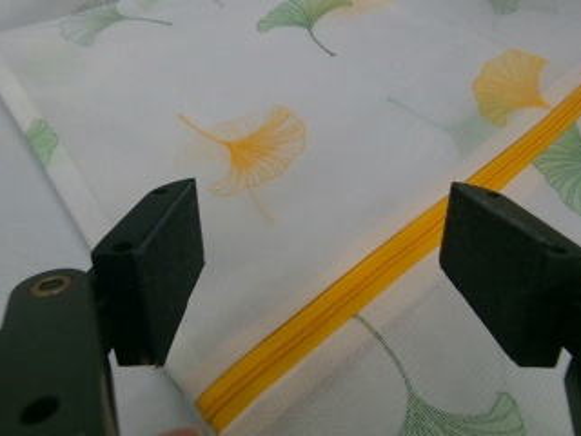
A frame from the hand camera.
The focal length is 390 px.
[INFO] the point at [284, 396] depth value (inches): 5
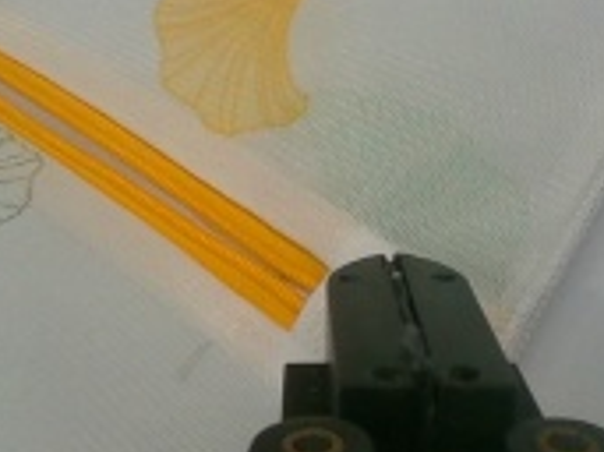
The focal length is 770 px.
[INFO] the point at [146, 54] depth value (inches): 6
